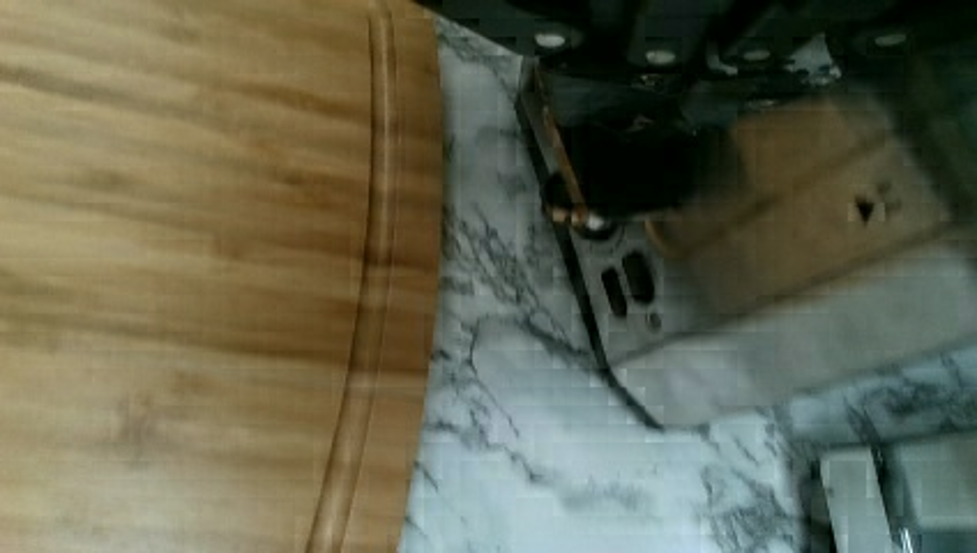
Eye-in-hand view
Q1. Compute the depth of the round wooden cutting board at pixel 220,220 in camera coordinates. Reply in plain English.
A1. Roughly 0.225 m from the viewpoint.

